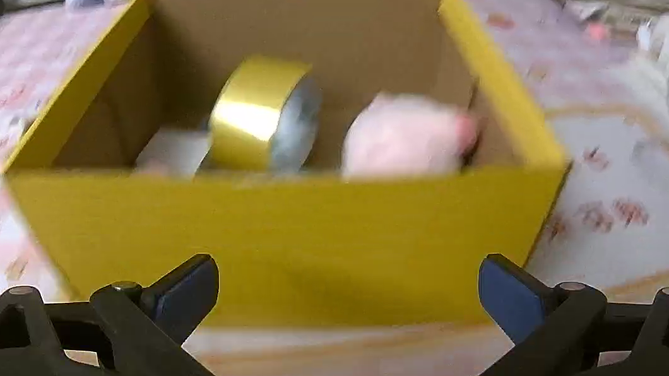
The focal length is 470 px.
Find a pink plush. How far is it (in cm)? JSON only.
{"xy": [402, 135], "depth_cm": 27.2}
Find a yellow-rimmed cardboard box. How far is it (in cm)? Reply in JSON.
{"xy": [312, 248], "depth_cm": 19.6}
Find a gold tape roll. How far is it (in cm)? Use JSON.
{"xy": [262, 123], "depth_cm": 28.7}
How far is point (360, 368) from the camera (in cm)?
23.6
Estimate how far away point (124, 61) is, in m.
0.303
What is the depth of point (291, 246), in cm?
19.5
